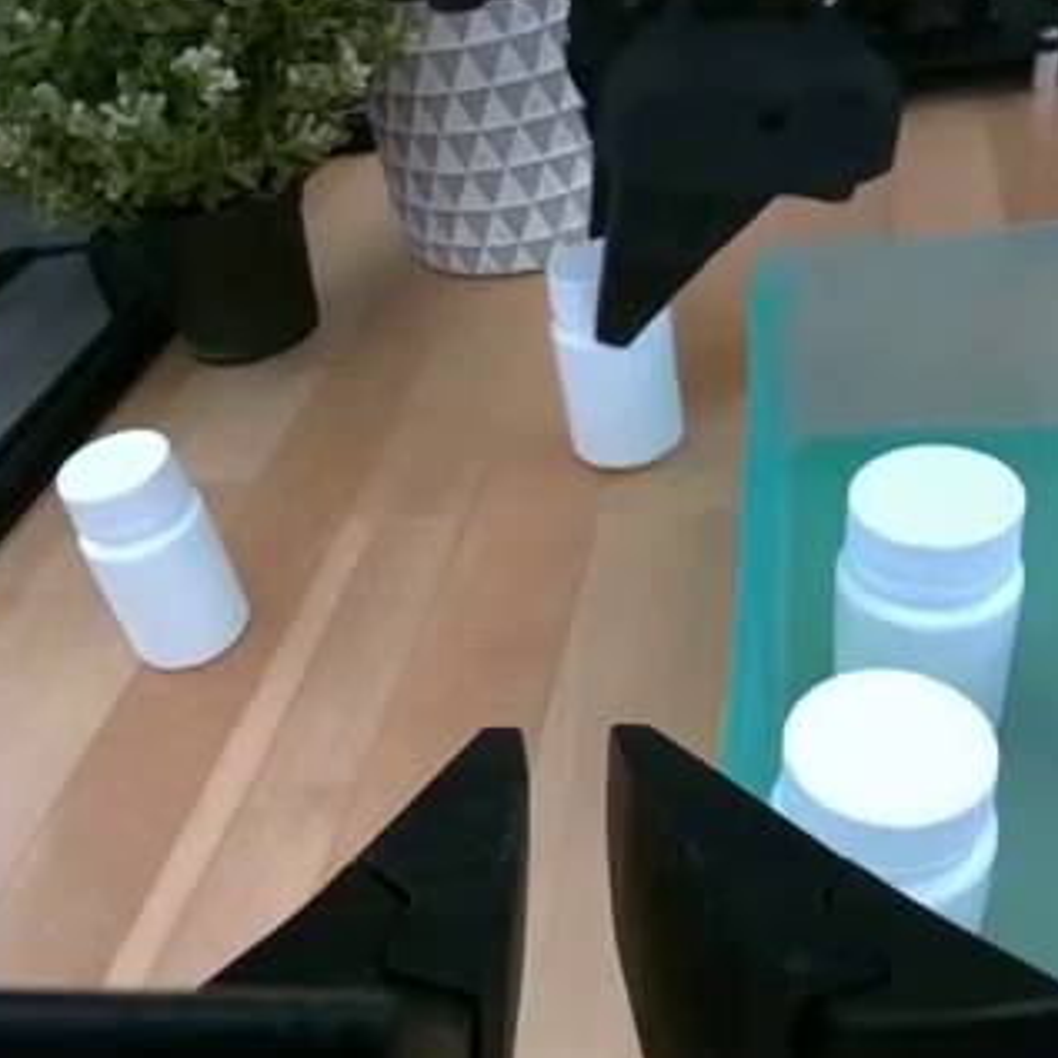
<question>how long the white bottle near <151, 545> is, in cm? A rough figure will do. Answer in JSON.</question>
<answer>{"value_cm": 8}</answer>
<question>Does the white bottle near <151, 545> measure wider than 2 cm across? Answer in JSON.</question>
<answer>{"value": true}</answer>
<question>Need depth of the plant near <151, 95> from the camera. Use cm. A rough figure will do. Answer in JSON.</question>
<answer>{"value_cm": 37}</answer>
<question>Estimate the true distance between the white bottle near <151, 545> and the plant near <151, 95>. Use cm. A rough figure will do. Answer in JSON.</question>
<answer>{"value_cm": 17}</answer>
